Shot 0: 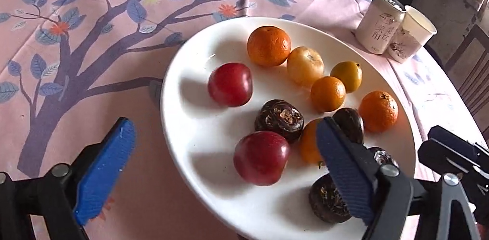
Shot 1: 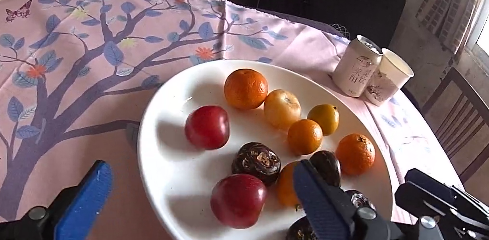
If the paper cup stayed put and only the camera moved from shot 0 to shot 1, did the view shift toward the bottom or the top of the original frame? the top
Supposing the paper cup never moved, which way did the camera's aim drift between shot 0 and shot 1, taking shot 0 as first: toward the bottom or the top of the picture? the top
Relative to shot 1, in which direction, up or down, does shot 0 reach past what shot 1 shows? down
